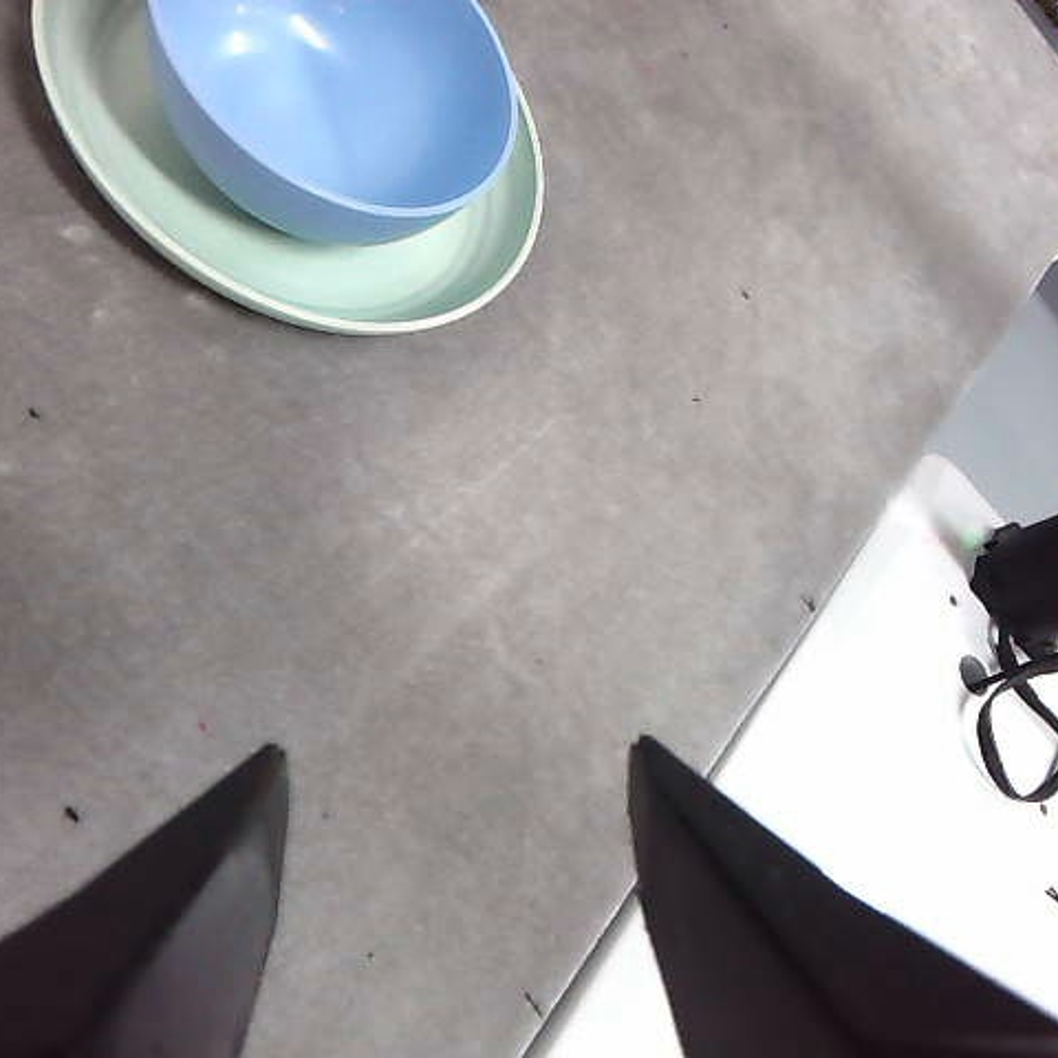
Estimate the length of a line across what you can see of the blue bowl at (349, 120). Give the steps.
Real size ≈ 13.0 cm
Opposite edges: (170, 122), (516, 122)
Apparent size = 516 - 170 = 346 px
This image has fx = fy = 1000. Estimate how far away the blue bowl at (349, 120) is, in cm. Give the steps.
Depth = focal length · real size / apparent size = 1000 · 13.0 / 346 = 37.6 cm
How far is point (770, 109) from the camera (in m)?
0.58
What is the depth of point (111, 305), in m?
0.34
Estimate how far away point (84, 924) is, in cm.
8.1
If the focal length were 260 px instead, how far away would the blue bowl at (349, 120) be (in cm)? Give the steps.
Depth = focal length · real size / apparent size = 260 · 13.0 / 346 = 9.8 cm
